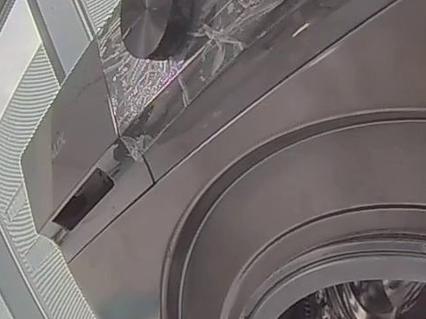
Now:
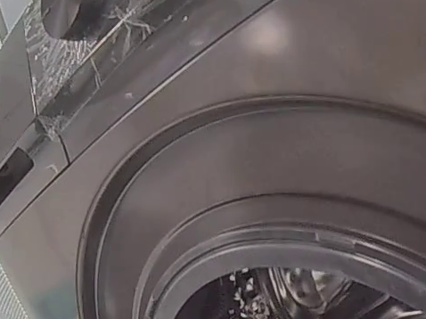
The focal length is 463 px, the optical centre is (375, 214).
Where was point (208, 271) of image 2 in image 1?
[307, 285]
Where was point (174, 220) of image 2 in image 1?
[267, 235]
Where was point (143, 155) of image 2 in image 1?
[236, 172]
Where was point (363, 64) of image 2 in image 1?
out of view
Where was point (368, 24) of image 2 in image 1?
out of view
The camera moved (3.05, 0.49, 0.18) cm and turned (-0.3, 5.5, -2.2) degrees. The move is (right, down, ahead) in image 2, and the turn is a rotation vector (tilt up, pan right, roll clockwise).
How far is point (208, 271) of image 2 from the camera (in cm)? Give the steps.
Match in image 1: (307, 285)
Lens distortion: too large to triangulate
Estimated depth ≈ 26.8 cm
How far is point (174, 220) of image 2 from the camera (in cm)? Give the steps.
Match in image 1: (267, 235)
Lens distortion: too large to triangulate
Estimated depth ≈ 27.6 cm
